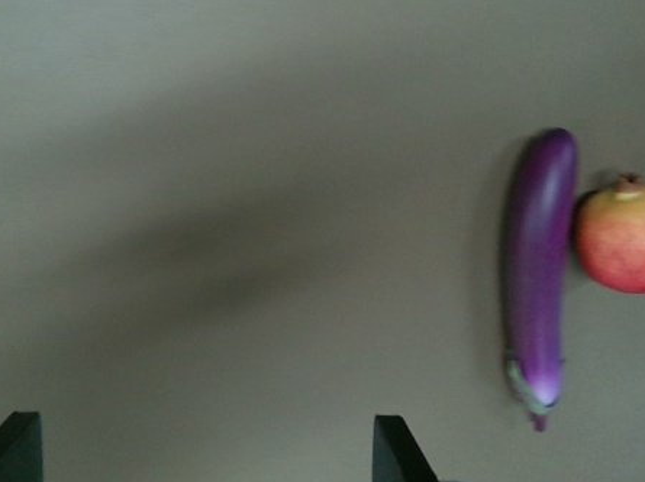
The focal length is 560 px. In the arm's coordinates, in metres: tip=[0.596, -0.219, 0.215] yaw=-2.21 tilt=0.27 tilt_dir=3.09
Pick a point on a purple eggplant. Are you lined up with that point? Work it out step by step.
Purple eggplant: pixel (541, 200)
Where the gripper would land: (176, 206)
Offset right in the image ≈ 0.246 m
Offset up in the image ≈ -0.005 m
Image right, in the arm's axes = (cos(yaw), sin(yaw)) = (cos(-2.21), sin(-2.21)) = (-0.597, -0.803)
Image up, in the arm's axes = (-sin(yaw), cos(yaw)) = (0.803, -0.597)
Move = offset right × image right + offset up × image up = 0.246 × (-0.597, -0.803) + (-0.005) × (0.803, -0.597) = (-0.151, -0.195) m
Target = tip + move = (0.596, -0.219) + (-0.151, -0.195) = (0.445, -0.414) m
Distance to move = √((-0.151)² + (-0.195)²) = 0.247 m
Lined up (within 0.02 m)? 0.247 ≥ 0.02, so no
